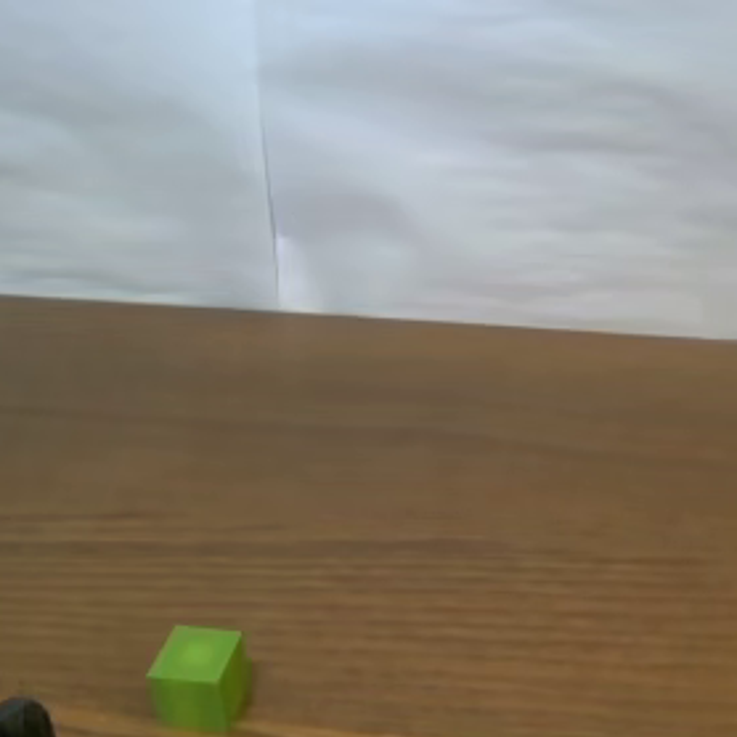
(1) How wide does the hand have to open to take the green cube at pixel (197, 674)? Answer in metres. Answer in JSON.
Solution: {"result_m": 0.04}
